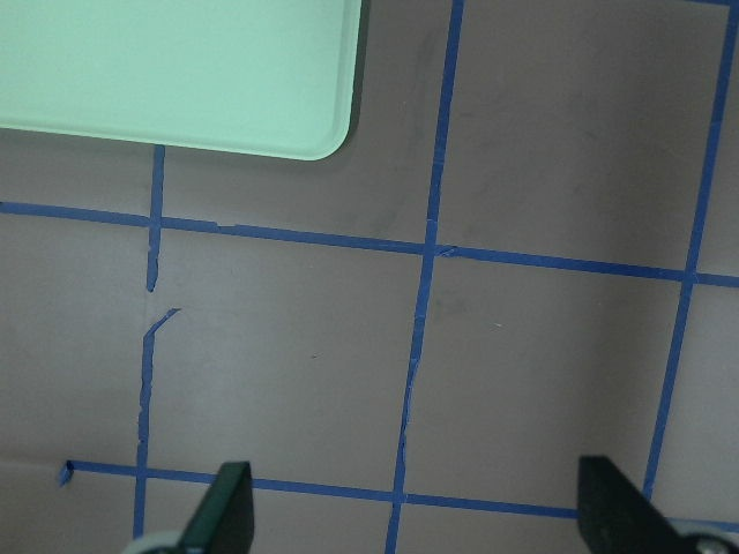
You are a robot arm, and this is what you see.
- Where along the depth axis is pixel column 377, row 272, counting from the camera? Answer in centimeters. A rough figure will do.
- Somewhere near 48 centimeters.
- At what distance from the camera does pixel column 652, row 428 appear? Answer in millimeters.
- Maybe 502 millimeters.
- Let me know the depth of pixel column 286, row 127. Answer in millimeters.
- I'd estimate 462 millimeters.
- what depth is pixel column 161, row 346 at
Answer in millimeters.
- 487 millimeters, roughly.
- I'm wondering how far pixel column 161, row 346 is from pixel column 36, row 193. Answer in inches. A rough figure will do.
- Around 7 inches.
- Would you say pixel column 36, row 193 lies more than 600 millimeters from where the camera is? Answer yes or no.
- no
